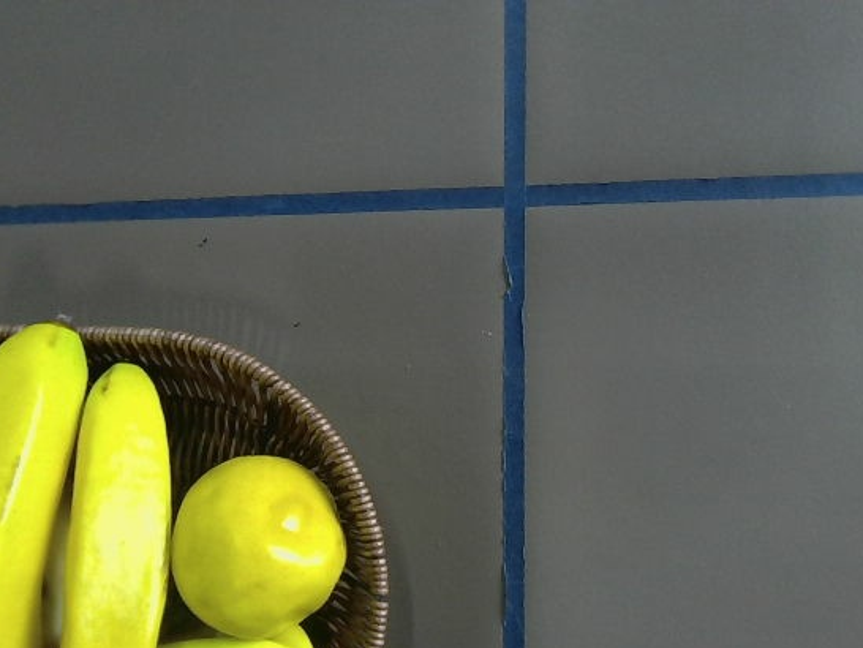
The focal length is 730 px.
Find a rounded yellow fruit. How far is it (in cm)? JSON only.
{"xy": [258, 538], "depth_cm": 29.4}
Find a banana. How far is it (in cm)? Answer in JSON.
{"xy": [120, 506], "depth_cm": 29.2}
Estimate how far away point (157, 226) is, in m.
0.374
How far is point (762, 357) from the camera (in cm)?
33.3
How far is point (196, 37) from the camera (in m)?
0.368
